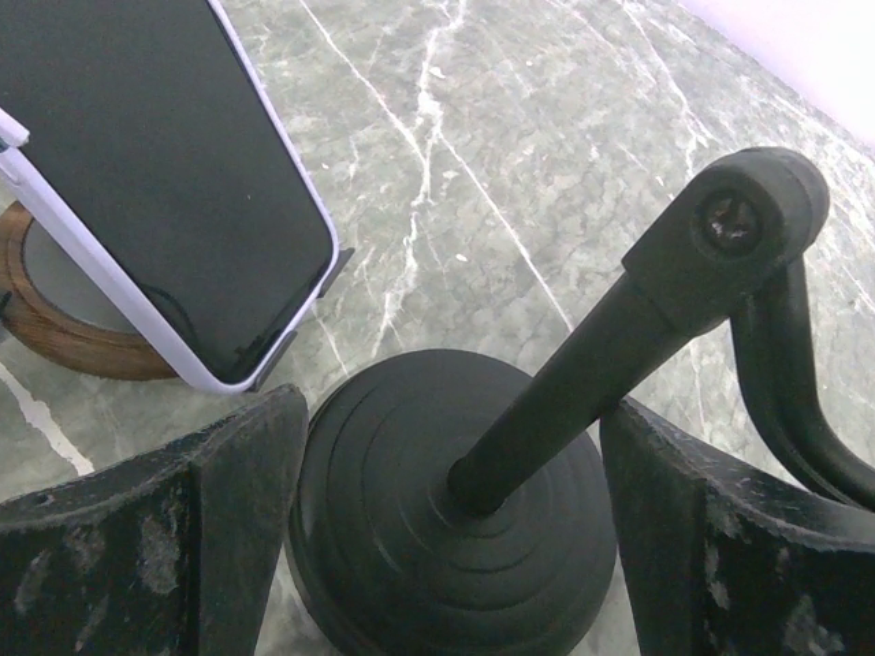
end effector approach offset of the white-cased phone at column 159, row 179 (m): 0.044
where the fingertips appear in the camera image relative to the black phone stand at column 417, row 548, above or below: above
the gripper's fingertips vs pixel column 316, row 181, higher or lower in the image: lower
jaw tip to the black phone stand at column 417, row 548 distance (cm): 5.3
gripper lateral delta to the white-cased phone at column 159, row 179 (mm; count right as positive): -76
